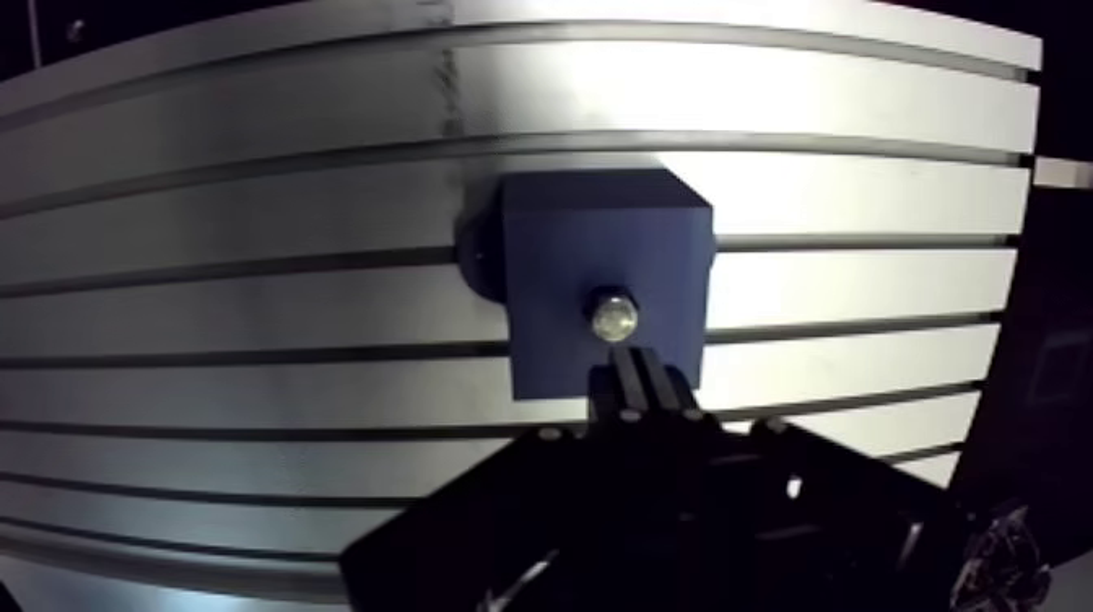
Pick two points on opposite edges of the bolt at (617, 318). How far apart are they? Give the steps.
Physical size ≈ 1.7 cm
Endpoints: (591, 318), (638, 318)
Size in the image = 638 - 591 = 47 px
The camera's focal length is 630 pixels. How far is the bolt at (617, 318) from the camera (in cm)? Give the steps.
Distance from the camera = focal length · physical size / size in the image = 630 · 1.7 / 47 = 22.8 cm
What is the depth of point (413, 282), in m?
0.29
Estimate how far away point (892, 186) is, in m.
0.28
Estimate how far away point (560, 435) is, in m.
0.13
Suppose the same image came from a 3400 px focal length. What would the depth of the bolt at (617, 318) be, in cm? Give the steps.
Distance from the camera = focal length · physical size / size in the image = 3400 · 1.7 / 47 = 123.0 cm
